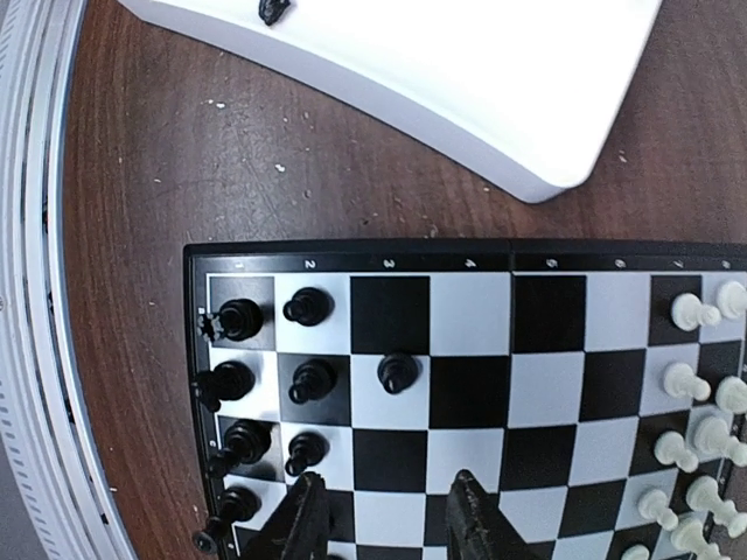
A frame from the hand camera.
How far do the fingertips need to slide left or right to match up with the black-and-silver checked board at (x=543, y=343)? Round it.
Right 0.06 metres.

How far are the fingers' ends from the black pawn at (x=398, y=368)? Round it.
Approx. 0.06 metres.

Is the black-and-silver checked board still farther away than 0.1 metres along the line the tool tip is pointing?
No.

